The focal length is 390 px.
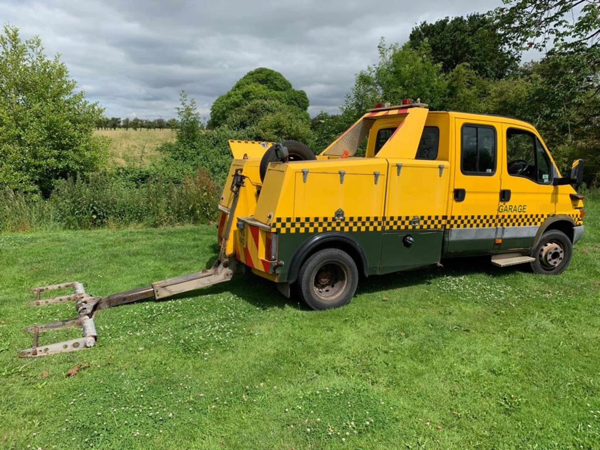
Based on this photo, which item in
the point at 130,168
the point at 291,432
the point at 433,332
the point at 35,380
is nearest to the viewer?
the point at 291,432

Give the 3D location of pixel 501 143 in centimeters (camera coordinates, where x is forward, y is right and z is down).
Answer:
(595, 305, -123)

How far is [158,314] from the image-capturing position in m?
4.78

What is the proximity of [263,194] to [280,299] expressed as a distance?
1.49 metres

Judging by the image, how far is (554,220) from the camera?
6.52m

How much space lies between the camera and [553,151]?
16.7 metres

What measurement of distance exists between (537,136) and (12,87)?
46.6ft

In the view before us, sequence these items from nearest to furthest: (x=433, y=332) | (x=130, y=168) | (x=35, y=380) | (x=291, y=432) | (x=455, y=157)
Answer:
1. (x=291, y=432)
2. (x=35, y=380)
3. (x=433, y=332)
4. (x=455, y=157)
5. (x=130, y=168)

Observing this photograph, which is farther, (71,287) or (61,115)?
(61,115)

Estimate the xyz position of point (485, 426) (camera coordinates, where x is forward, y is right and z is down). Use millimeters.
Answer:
(2980, 1412, 1533)

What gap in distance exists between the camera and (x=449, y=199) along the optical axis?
18.5 feet

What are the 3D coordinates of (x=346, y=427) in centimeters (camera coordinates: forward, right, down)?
(293, 35, 151)

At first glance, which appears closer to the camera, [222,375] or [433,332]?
[222,375]

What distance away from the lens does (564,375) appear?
3660mm

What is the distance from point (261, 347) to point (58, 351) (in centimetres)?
200

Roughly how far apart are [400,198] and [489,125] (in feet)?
6.59

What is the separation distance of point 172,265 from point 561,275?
6.72 m

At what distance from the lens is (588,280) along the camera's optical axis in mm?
6441

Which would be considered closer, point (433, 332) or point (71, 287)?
point (433, 332)

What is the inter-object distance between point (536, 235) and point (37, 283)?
7944 millimetres

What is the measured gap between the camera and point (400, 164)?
510 centimetres

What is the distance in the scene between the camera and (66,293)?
554 cm

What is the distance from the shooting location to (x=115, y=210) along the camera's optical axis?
10602 millimetres
